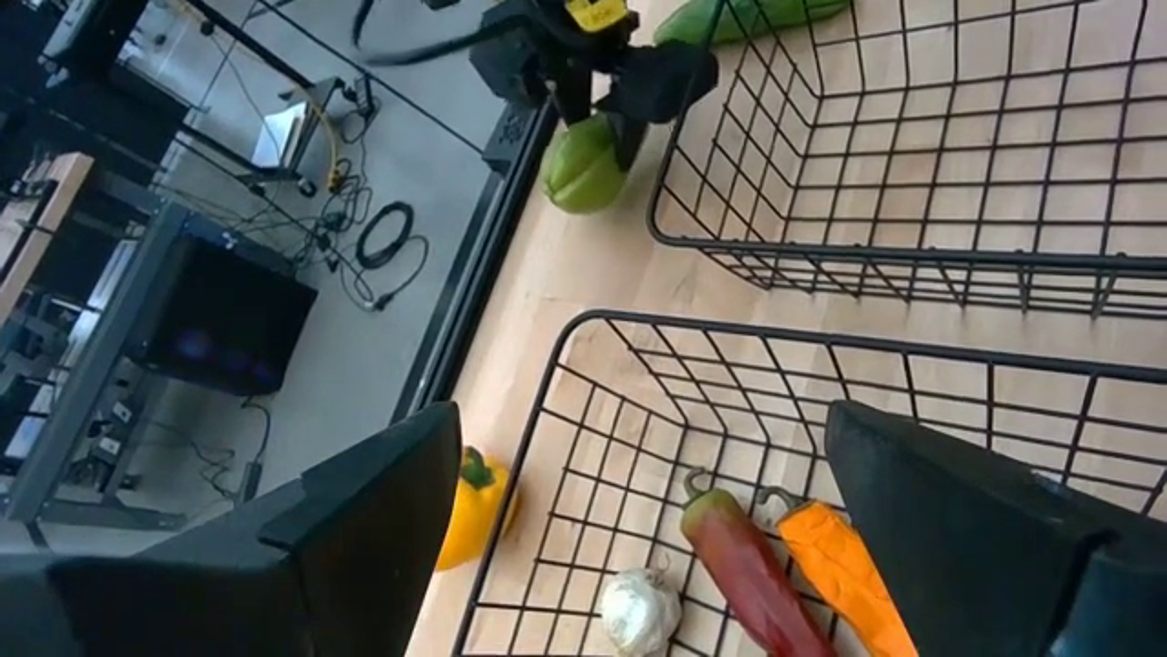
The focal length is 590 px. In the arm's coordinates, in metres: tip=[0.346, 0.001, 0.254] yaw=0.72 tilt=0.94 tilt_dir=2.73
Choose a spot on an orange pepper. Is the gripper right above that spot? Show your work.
Orange pepper: at (843, 570)
Where the gripper would land: (845, 560)
Error right in the image ≈ -0.001 m
Error up in the image ≈ -0.004 m
Image right, in the arm's axes = (cos(yaw), sin(yaw)) = (cos(0.72), sin(0.72)) = (0.752, 0.659)
Image up, in the arm's axes = (-sin(yaw), cos(yaw)) = (-0.659, 0.752)
Move = error right · image right + error up · image up = -0.001 · (0.752, 0.659) + (-0.004) · (-0.659, 0.752) = (0.002, -0.004) m
Target = tip + move = (0.346, 0.001) + (0.002, -0.004) = (0.348, -0.003) m
Distance to move = √(0.002² + (-0.004)²) = 0.004 m
Lined up (within 0.02 m)? 0.004 < 0.02, so yes
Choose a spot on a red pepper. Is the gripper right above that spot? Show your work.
Red pepper: at (757, 566)
Where the gripper would land: (845, 560)
Error right in the image ≈ -0.043 m
Error up in the image ≈ -0.001 m
Image right, in the arm's axes = (cos(yaw), sin(yaw)) = (cos(0.72), sin(0.72)) = (0.752, 0.659)
Image up, in the arm's axes = (-sin(yaw), cos(yaw)) = (-0.659, 0.752)
Move = error right · image right + error up · image up = -0.043 · (0.752, 0.659) + (-0.001) · (-0.659, 0.752) = (-0.032, -0.029) m
Target = tip + move = (0.346, 0.001) + (-0.032, -0.029) = (0.314, -0.028) m
Distance to move = √((-0.032)² + (-0.029)²) = 0.043 m
Lined up (within 0.02 m)? 0.043 ≥ 0.02, so no
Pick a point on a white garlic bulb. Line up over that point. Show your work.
White garlic bulb: at (637, 612)
Where the gripper would land: (845, 560)
Error right in the image ≈ -0.113 m
Error up in the image ≈ -0.021 m
Image right, in the arm's axes = (cos(yaw), sin(yaw)) = (cos(0.72), sin(0.72)) = (0.752, 0.659)
Image up, in the arm's axes = (-sin(yaw), cos(yaw)) = (-0.659, 0.752)
Move = error right · image right + error up · image up = -0.113 · (0.752, 0.659) + (-0.021) · (-0.659, 0.752) = (-0.071, -0.090) m
Target = tip + move = (0.346, 0.001) + (-0.071, -0.090) = (0.275, -0.089) m
Distance to move = √((-0.071)² + (-0.090)²) = 0.115 m
Lined up already (within 0.02 m)? 0.115 ≥ 0.02, so no
